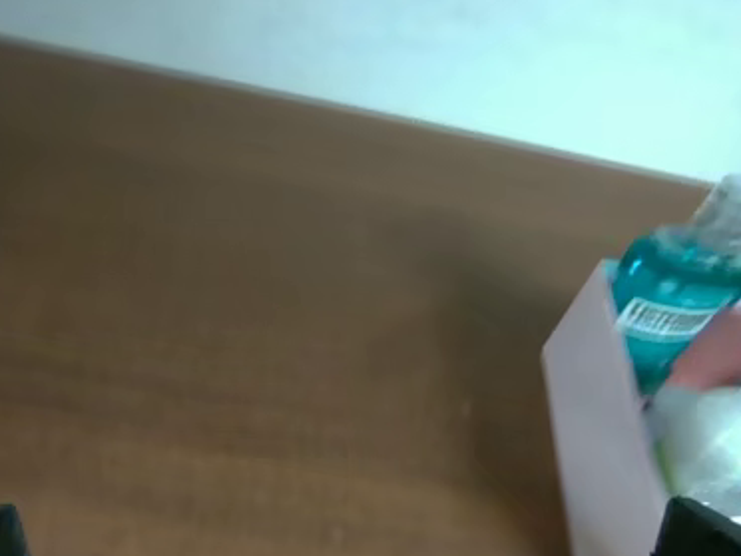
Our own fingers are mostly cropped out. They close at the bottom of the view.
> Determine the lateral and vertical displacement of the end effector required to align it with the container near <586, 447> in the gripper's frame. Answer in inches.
right 5.7 inches / down 6.8 inches
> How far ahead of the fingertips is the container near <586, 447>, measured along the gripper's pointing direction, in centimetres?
approximately 24.1 centimetres
